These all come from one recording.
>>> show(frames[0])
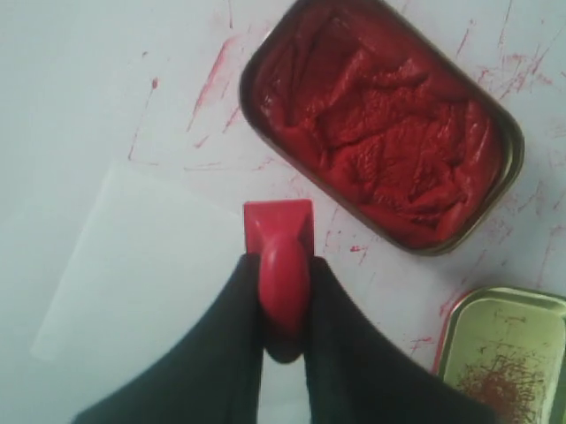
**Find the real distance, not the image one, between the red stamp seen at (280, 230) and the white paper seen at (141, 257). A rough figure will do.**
5 in.

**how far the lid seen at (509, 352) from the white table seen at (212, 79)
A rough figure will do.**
8 in.

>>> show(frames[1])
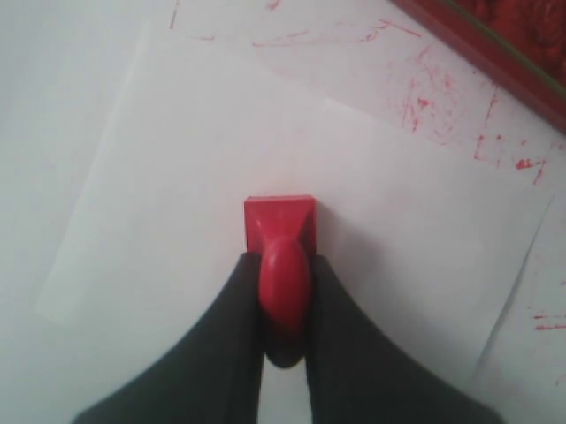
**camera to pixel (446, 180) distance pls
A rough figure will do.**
5 in.

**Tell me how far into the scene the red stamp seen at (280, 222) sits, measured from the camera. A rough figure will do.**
4 in.

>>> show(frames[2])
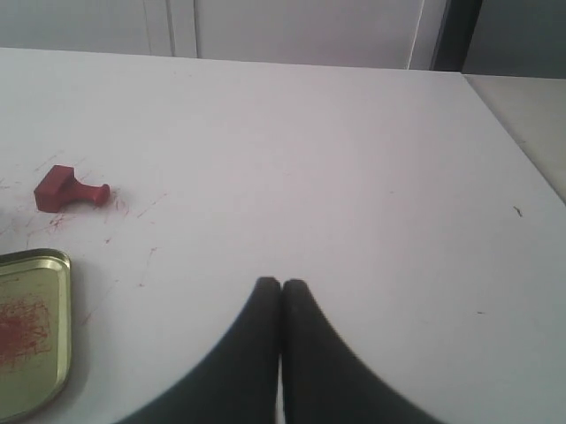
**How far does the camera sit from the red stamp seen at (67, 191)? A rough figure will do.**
16 in.

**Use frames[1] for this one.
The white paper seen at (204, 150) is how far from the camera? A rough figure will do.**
5 in.

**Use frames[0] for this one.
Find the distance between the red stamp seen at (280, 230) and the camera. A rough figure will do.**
4 in.

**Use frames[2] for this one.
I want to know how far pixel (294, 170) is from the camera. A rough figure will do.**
18 in.

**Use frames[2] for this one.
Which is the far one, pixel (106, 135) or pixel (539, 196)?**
Pixel (106, 135).

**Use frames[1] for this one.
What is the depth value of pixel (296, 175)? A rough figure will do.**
5 in.

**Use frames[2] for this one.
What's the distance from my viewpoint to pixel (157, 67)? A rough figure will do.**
27 in.

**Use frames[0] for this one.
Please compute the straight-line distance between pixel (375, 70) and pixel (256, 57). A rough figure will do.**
2 in.

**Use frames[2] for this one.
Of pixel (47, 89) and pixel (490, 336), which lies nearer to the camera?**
Pixel (490, 336).

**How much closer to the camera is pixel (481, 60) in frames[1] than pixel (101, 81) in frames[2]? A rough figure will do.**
20 in.

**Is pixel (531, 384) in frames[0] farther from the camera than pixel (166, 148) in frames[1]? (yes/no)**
Yes.

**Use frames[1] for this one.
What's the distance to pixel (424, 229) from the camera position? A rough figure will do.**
5 in.

